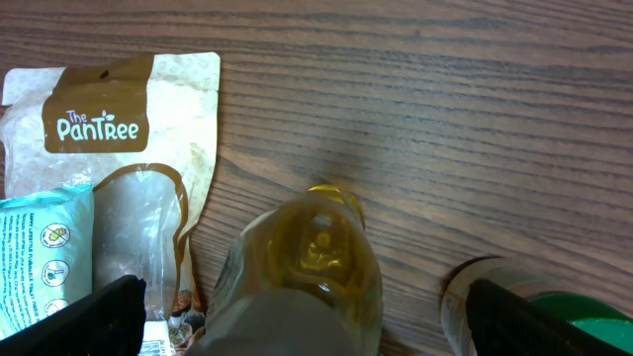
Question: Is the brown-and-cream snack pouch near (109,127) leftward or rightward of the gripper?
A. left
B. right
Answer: A

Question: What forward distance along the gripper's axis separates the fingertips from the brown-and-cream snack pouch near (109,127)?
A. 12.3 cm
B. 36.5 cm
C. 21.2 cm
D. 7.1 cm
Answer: A

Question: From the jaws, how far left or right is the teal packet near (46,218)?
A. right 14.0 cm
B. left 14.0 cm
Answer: B

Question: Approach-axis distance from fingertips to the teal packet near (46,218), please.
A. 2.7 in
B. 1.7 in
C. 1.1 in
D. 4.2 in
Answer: A

